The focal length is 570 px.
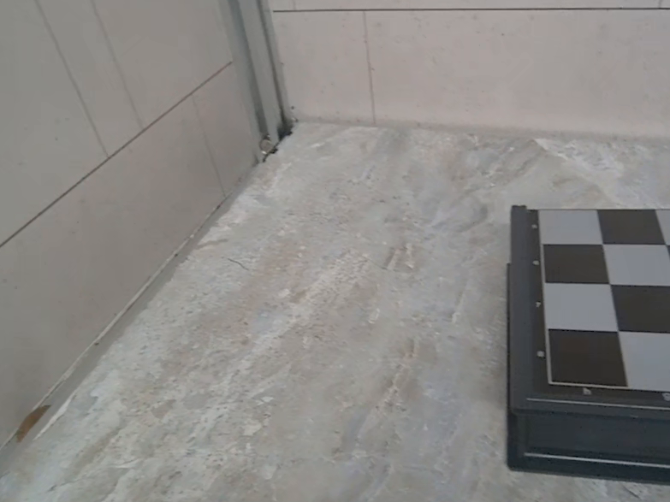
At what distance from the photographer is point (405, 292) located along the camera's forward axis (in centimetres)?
31.6

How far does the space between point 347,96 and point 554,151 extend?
18.8 centimetres

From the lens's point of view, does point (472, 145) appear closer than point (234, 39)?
Yes

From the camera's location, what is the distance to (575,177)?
372 mm

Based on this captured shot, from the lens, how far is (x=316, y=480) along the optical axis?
0.239 metres

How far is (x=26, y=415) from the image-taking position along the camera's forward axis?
1.130 feet

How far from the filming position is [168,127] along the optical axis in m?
0.430

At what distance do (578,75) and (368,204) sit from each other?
18.2 cm

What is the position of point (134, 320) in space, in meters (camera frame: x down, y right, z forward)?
(0.039, -0.115, 0.344)

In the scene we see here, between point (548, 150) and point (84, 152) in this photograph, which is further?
point (548, 150)

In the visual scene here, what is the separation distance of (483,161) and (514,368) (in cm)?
21.7

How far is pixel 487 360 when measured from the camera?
0.270 m

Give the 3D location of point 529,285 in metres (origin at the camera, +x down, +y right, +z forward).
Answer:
(0.015, 0.087, 0.249)

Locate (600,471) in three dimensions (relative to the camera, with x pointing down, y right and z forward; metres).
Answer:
(0.082, 0.106, 0.215)

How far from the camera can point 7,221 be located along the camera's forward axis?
1.073ft

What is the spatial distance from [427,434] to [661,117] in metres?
0.303

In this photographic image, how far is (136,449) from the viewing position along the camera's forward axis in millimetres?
270

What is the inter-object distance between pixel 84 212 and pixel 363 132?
215mm

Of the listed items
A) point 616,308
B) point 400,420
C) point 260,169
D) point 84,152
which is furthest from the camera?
point 260,169

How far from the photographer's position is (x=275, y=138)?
522 mm

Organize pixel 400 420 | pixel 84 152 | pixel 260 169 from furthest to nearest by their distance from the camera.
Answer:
pixel 260 169 > pixel 84 152 > pixel 400 420

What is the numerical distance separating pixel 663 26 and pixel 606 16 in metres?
0.037

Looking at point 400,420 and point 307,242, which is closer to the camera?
point 400,420
